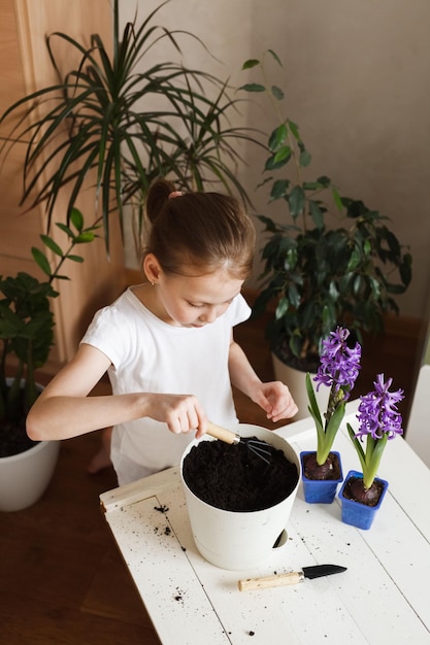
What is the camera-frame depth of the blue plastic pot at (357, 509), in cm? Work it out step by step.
Opposite edges: (377, 477), (358, 528)
Physical size across the view ≈ 9.1 cm
Size in the image = √((377 − 358)² + (528 − 477)²) = 54 px
Focal length ≈ 650 px
Depth = focal length × physical size / size in the image = 650 × 9.1 / 54 = 109.5 cm
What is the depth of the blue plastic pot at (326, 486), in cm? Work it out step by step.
Opposite edges: (314, 451), (314, 504)
Physical size across the view ≈ 9.0 cm
Size in the image = 504 − 451 = 53 px
Depth = focal length × physical size / size in the image = 650 × 9.0 / 53 = 110.4 cm
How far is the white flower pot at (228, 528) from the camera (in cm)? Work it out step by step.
Opposite edges: (240, 424), (240, 571)
Physical size across the view ≈ 21.9 cm
Size in the image = 571 − 424 = 147 px
Depth = focal length × physical size / size in the image = 650 × 21.9 / 147 = 96.8 cm
